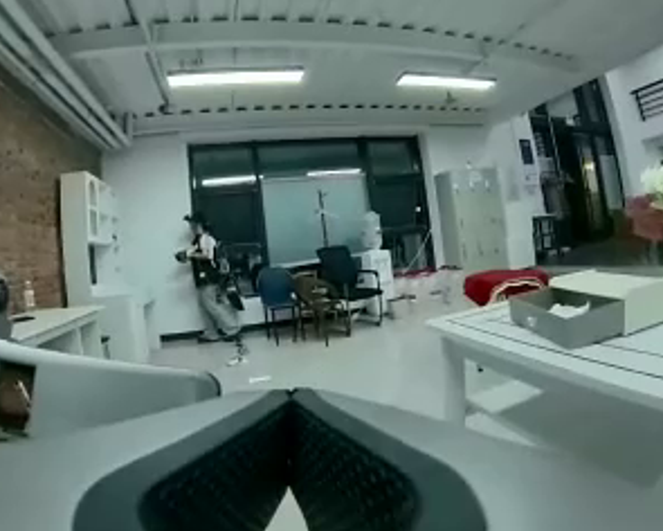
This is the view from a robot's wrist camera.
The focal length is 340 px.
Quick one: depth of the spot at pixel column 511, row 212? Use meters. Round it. I'd say 4.7 m.
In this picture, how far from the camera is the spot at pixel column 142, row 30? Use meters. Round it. 1.9 m, roughly.
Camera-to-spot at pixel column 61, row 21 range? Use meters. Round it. Depth: 1.6 m.
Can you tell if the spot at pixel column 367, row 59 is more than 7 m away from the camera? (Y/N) N.
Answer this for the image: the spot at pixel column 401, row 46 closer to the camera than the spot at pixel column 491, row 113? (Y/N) Y.
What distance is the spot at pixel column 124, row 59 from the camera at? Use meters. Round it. About 2.3 m from the camera.
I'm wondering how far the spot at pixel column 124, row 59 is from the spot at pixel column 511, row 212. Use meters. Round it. Straight line: 5.2 m.
